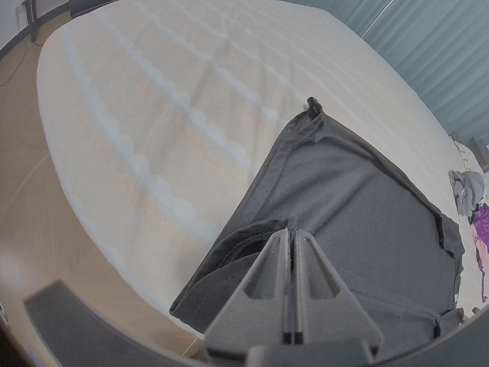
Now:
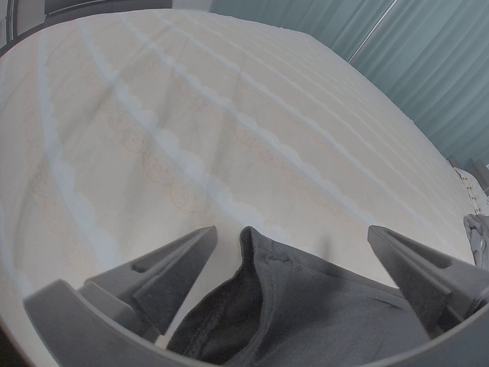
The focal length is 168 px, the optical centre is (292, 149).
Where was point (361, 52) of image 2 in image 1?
[374, 28]
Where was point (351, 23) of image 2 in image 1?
[365, 1]
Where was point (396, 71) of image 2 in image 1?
[405, 48]
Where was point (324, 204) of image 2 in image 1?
[338, 108]
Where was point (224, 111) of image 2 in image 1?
[288, 61]
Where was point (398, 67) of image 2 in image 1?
[407, 44]
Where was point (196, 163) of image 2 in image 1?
[283, 79]
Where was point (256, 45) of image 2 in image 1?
[291, 23]
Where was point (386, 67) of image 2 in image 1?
[396, 43]
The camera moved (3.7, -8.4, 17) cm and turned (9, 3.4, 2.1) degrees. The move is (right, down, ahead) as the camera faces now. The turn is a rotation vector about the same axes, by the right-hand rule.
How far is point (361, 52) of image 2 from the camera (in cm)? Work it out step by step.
Same point in image 1: (374, 28)
Lens distortion: too large to triangulate
Estimated depth ≈ 116.4 cm
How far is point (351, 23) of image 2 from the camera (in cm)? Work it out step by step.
Same point in image 1: (365, 1)
Lens distortion: too large to triangulate
Estimated depth ≈ 107.8 cm
